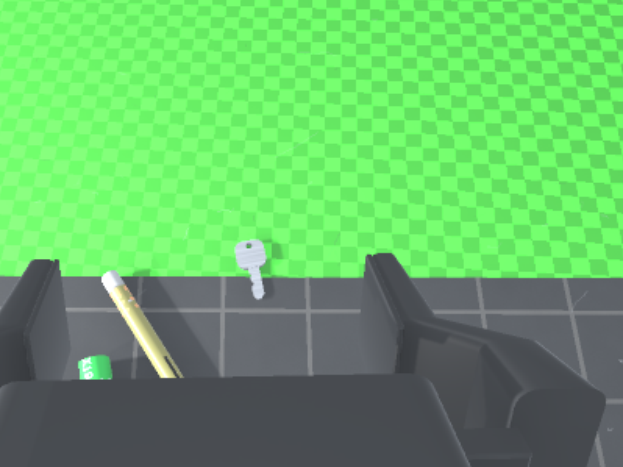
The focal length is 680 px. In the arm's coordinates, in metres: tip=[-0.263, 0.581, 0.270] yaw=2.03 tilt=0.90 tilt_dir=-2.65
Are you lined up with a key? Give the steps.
Key: pixel (252, 263)
Where the gripper would land if lowered vertically: (238, 455)
Offset right in the picture ≈ 0.013 m
Offset up in the picture ≈ 0.116 m
Picture right, in the arm's axes = (cos(yaw), sin(yaw)) = (cos(2.03), sin(2.03)) = (-0.443, 0.896)
Picture up, in the arm's axes = (-sin(yaw), cos(yaw)) = (-0.896, -0.443)
Move = offset right * picture right + offset up * picture up = 0.013 * (-0.443, 0.896) + 0.116 * (-0.896, -0.443) = (-0.110, -0.040) m
Goal = tip + move = (-0.263, 0.581) + (-0.110, -0.040) = (-0.373, 0.541) m
Length of the move = sqrt((-0.110)^2 + (-0.040)^2) = 0.117 m
Lined up (within 0.02 m)? 0.117 >= 0.02, so no
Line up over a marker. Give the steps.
Marker: pixel (139, 325)
Where the gripper would land if lowered vertically: (238, 455)
Offset right in the picture ≈ -0.058 m
Offset up in the picture ≈ 0.075 m
Picture right, in the arm's axes = (cos(yaw), sin(yaw)) = (cos(2.03), sin(2.03)) = (-0.443, 0.896)
Picture up, in the arm's axes = (-sin(yaw), cos(yaw)) = (-0.896, -0.443)
Move = offset right * picture right + offset up * picture up = -0.058 * (-0.443, 0.896) + 0.075 * (-0.896, -0.443) = (-0.042, -0.085) m
Goal = tip + move = (-0.263, 0.581) + (-0.042, -0.085) = (-0.305, 0.496) m
Length of the move = sqrt((-0.042)^2 + (-0.085)^2) = 0.095 m
Lined up before the move (within 0.02 m)? 0.095 >= 0.02, so no
